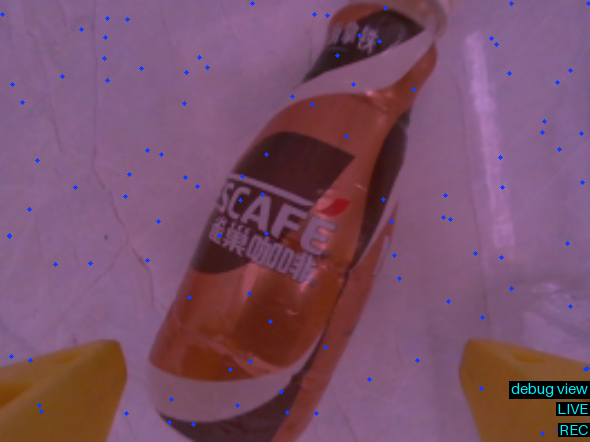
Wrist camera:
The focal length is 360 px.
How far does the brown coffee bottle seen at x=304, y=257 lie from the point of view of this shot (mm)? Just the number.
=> 94
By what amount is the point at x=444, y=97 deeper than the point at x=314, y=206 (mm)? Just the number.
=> 43
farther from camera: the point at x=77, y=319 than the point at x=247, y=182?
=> Yes
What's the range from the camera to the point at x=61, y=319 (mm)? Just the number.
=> 168
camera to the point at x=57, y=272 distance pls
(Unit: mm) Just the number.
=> 165
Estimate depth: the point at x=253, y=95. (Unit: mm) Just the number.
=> 145
